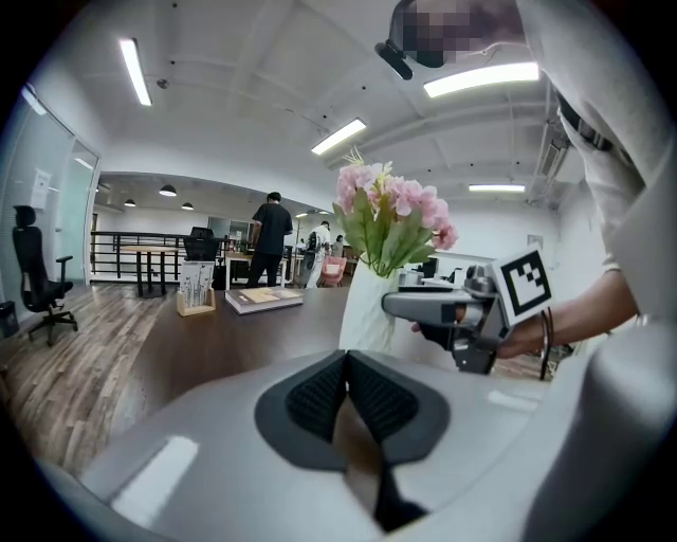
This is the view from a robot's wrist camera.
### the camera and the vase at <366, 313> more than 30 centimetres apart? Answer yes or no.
no

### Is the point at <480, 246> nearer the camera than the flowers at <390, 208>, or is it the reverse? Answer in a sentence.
Measured from the camera, the closer of the point at <480, 246> and the flowers at <390, 208> is the flowers at <390, 208>.

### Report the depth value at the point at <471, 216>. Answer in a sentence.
The point at <471, 216> appears at a camera distance of 369.1 centimetres.

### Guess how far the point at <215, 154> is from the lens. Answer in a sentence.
From where the picture was taken, the point at <215, 154> is about 223.2 centimetres away.

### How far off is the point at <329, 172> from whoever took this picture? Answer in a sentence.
The distance from the camera to the point at <329, 172> is 404.4 centimetres.

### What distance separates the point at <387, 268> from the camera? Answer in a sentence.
The point at <387, 268> sits 18.4 centimetres from the camera.

